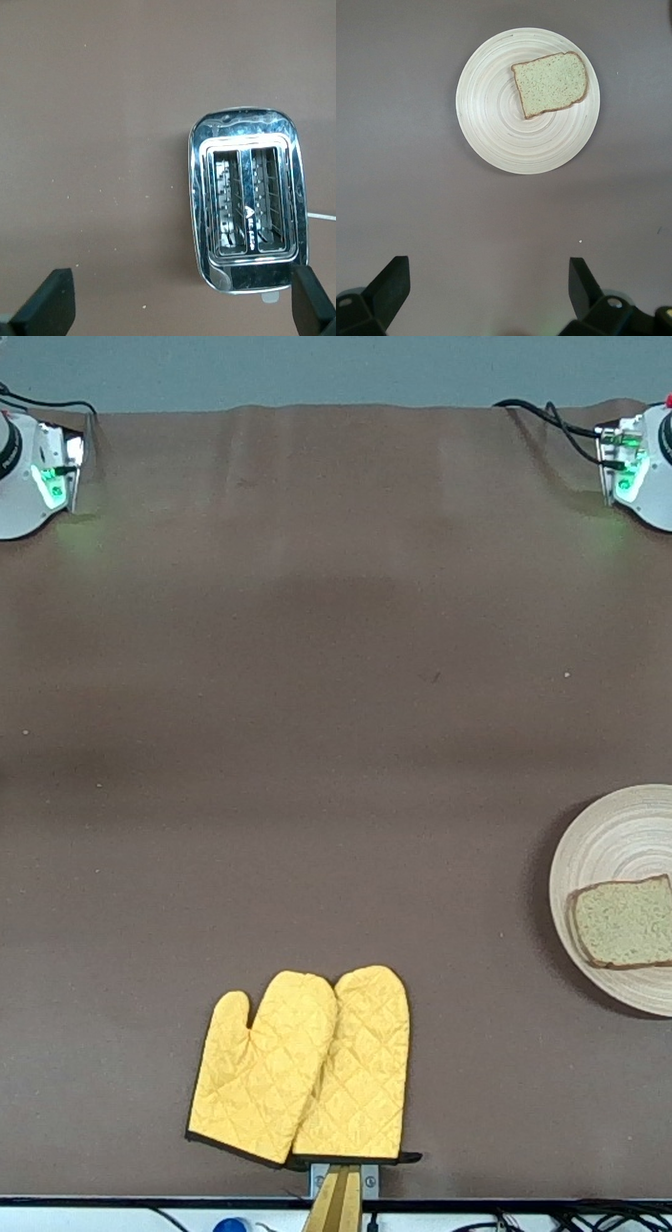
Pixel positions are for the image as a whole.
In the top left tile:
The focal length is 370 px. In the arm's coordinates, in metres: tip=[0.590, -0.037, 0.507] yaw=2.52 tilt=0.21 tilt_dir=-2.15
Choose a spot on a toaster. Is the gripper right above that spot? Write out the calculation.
Toaster: pixel (248, 200)
Spot straight below the gripper: (200, 207)
Error right in the image ≈ 0.065 m
Error up in the image ≈ 0.009 m
Image right, in the arm's axes = (cos(yaw), sin(yaw)) = (cos(2.52), sin(2.52)) = (-0.813, 0.582)
Image up, in the arm's axes = (-sin(yaw), cos(yaw)) = (-0.582, -0.813)
Move = error right × image right + error up × image up = 0.065 × (-0.813, 0.582) + 0.009 × (-0.582, -0.813) = (-0.058, 0.031) m
Target = tip + move = (0.590, -0.037) + (-0.058, 0.031) = (0.532, -0.006) m
Length of the move = √((-0.058)² + 0.031²) = 0.066 m
Lined up (within 0.02 m)? 0.066 ≥ 0.02, so no
